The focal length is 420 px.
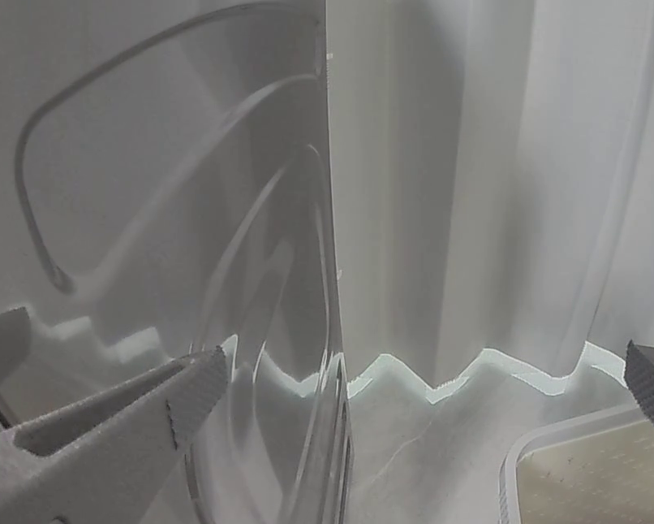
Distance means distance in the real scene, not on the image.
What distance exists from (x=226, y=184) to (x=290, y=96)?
10.4 centimetres

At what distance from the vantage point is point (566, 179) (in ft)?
1.831

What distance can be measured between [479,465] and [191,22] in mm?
745

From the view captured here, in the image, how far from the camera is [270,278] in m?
0.245

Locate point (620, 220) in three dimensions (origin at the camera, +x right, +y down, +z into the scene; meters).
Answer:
(0.447, -0.042, 0.553)

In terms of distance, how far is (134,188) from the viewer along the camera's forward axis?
116 millimetres

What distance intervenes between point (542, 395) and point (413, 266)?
1.257ft

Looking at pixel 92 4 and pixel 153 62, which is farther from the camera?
pixel 153 62

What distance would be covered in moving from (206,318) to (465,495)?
633 mm

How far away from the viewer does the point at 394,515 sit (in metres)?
0.624

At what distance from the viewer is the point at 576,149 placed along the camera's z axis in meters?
0.526

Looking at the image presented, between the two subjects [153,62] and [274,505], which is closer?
[153,62]

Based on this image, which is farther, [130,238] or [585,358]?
[585,358]

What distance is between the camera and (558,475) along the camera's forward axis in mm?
378

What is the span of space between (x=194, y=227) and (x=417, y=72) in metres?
0.453

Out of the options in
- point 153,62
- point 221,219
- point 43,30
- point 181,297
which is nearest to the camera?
point 43,30

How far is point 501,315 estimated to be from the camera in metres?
0.759

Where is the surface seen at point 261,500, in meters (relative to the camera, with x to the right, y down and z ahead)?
(-0.040, 0.135, 0.236)

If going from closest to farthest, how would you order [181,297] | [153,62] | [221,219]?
1. [153,62]
2. [181,297]
3. [221,219]

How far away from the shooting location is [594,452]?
36.1 cm

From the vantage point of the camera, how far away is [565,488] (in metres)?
0.397

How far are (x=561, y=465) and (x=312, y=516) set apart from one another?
0.232m

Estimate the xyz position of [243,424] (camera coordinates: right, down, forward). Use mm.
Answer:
(-42, 81, 214)
